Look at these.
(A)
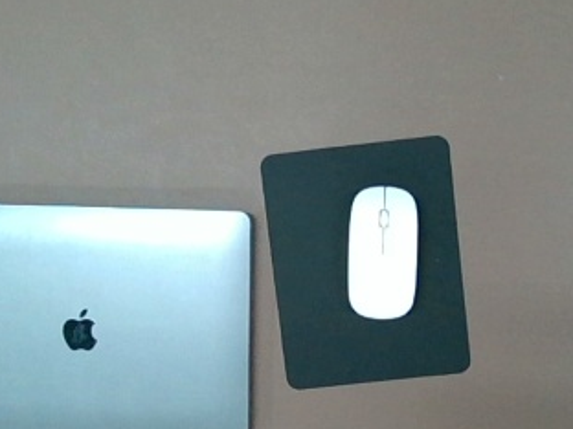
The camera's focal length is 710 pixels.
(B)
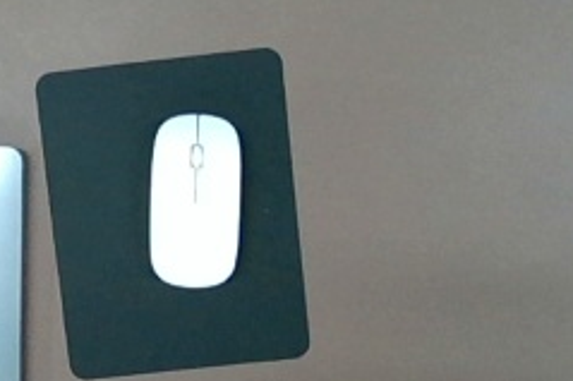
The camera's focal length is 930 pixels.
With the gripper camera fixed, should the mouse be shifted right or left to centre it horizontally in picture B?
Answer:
Right.
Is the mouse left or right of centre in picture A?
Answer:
Right.
